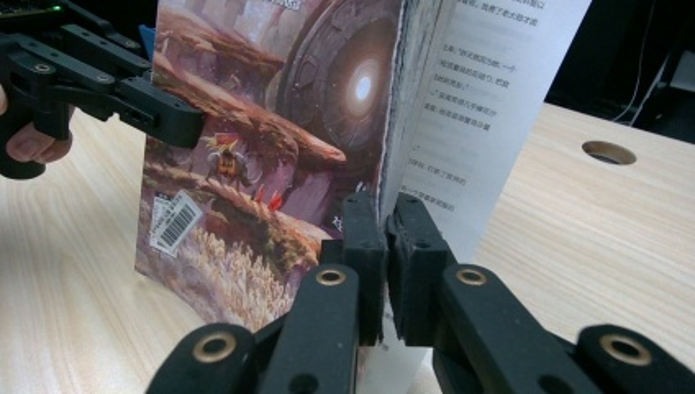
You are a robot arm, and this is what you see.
Query: For the spot at pixel (382,371) and the spot at pixel (149,274), whose distance to the camera is larger?
Result: the spot at pixel (149,274)
Query: For the spot at pixel (599,82) and the spot at pixel (225,22), whose distance to the camera is larger?
Result: the spot at pixel (599,82)
Query: For the spot at pixel (413,222) and the spot at pixel (594,73), whose distance to the camera is larger?
Result: the spot at pixel (594,73)
Query: I want to know how far the spot at pixel (176,325) is from the camera. I need it in mm.
Result: 212 mm
Query: Length of the straight line joining the spot at pixel (594,73) and the spot at pixel (413,222)? I need it in mm.
Result: 2017 mm
